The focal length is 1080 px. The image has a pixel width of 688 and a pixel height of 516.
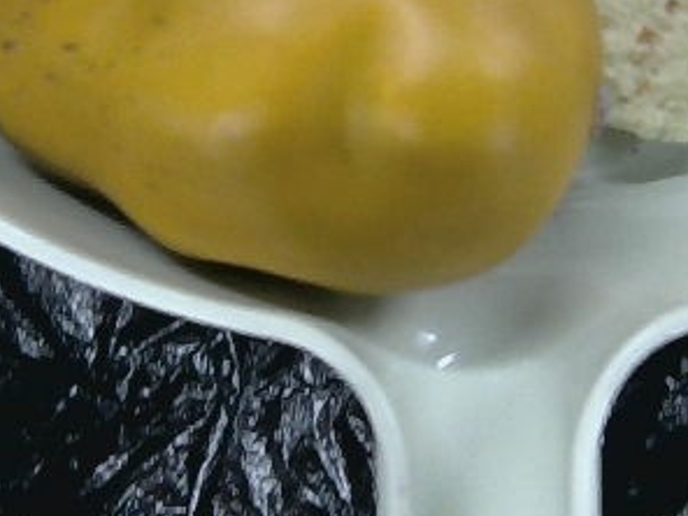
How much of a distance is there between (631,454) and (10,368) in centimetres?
18.4

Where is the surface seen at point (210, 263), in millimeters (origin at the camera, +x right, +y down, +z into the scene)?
(-21, 1, 172)

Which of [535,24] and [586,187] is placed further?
[586,187]

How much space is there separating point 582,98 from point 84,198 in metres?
0.082

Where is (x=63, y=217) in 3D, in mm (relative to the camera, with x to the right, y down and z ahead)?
(-43, -6, 170)

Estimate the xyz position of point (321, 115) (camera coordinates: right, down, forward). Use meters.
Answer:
(-0.003, -0.019, 0.142)

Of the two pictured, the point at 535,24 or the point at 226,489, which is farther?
the point at 226,489

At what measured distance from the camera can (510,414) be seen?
154 millimetres

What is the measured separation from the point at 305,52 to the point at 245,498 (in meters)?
0.237

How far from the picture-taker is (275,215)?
0.486 feet

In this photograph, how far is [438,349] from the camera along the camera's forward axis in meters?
0.161

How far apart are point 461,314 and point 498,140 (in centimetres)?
3.4

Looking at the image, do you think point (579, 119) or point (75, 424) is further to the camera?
point (75, 424)

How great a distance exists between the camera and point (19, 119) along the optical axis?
16.6cm

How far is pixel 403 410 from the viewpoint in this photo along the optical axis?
0.154 meters

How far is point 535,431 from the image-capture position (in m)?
0.152

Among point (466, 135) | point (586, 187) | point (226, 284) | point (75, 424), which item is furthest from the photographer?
point (75, 424)

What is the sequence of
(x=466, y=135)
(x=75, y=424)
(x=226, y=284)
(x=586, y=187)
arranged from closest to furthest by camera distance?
(x=466, y=135)
(x=226, y=284)
(x=586, y=187)
(x=75, y=424)

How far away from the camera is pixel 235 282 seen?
0.169m

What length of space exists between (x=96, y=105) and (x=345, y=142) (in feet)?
0.121

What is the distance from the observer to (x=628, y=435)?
30.0cm

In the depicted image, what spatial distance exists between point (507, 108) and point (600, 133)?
0.071m

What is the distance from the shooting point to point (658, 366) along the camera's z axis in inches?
11.82
